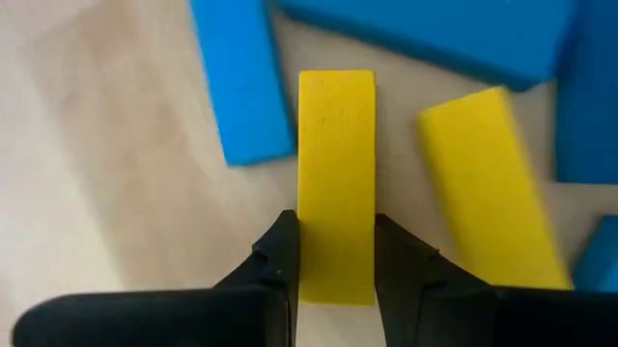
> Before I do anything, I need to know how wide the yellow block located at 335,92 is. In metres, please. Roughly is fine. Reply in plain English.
The physical width of the yellow block located at 335,92 comes out to 0.02 m.
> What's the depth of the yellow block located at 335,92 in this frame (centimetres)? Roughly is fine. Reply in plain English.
The yellow block located at 335,92 lies at roughly 9 cm from the camera.
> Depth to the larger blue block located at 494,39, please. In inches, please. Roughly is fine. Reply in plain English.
Relative to the camera, the larger blue block located at 494,39 sits at a depth of 4 in.
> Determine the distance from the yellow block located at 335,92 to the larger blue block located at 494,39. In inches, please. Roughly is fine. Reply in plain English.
A straight line from the yellow block located at 335,92 to the larger blue block located at 494,39 would be 2 in long.
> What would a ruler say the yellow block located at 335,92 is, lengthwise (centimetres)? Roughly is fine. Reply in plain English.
Judging from the image, the yellow block located at 335,92 is about 7 cm long.
